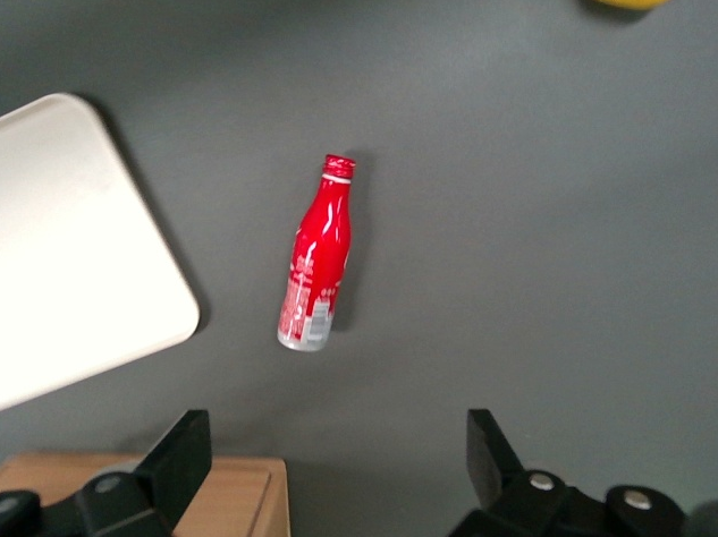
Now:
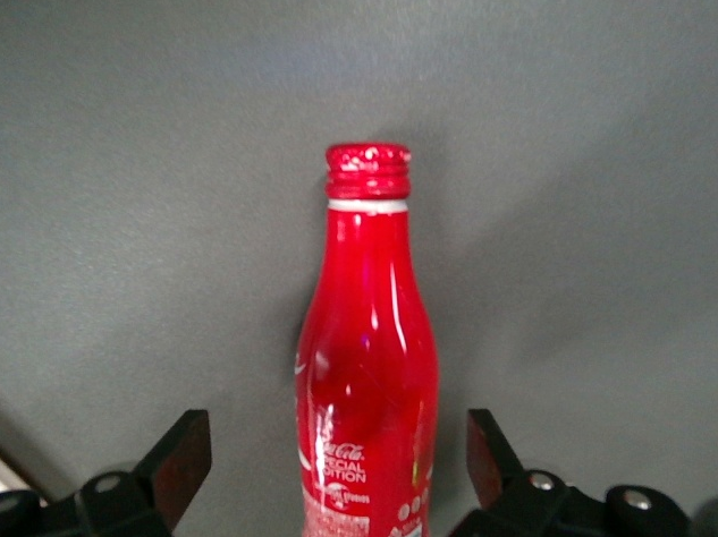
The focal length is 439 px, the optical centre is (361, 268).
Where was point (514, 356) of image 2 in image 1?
[387, 253]
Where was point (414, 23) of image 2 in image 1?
[372, 113]
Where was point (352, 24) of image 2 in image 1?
[348, 108]
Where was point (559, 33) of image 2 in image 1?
[427, 129]
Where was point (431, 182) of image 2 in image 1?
[366, 175]
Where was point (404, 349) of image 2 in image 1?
[338, 232]
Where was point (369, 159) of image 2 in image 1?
[339, 162]
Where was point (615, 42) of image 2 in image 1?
[448, 137]
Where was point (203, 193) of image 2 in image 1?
[278, 158]
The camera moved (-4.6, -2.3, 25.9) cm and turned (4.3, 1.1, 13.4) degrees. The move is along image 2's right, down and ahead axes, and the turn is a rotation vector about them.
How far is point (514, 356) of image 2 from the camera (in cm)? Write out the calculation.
Same point in image 1: (387, 253)
Lens distortion: small
Corrected for the turn = (387, 253) rotated by (-4.3, -1.1, -13.4) degrees = (378, 281)
Shift in x = 378 − 514 = -136 px
Pixels from centre = 378 − 361 = 17 px
Depth = (focal length × move right − pixels from centre × move ahead) ÷ shift = (439 × (-4.6) − 17 × 25.9) ÷ (-136) = (-2019.4 − 440.3) ÷ (-136) = -2459.7 ÷ (-136) = 18.1 cm
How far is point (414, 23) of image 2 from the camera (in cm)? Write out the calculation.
Same point in image 1: (372, 113)
Lens distortion: small
Corrected for the turn = (372, 113) rotated by (-4.3, -1.1, -13.4) degrees = (332, 151)
Shift in y = 151 − 23 = 128 px
Pixels from centre = 151 − 268 = -117 px
Depth = (focal length × move down − pixels from centre × move ahead) ÷ shift = (439 × (-2.3) − (-117) × 25.9) ÷ 128 = (-1009.7 − (-3030.3)) ÷ 128 = 2020.6 ÷ 128 = 15.8 cm
